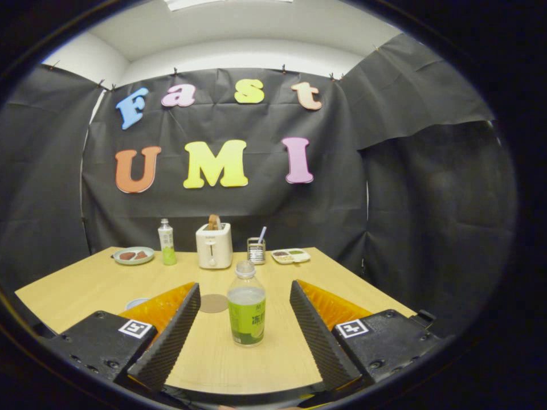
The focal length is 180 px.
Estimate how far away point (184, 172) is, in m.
0.915
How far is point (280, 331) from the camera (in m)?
0.279
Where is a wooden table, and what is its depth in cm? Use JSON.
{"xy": [105, 279], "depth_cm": 43.3}
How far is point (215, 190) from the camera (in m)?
0.927
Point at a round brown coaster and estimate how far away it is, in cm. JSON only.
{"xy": [213, 303], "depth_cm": 40.0}
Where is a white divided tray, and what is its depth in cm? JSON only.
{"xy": [290, 255], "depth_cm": 71.7}
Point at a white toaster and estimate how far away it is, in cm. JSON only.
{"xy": [214, 245], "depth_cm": 62.7}
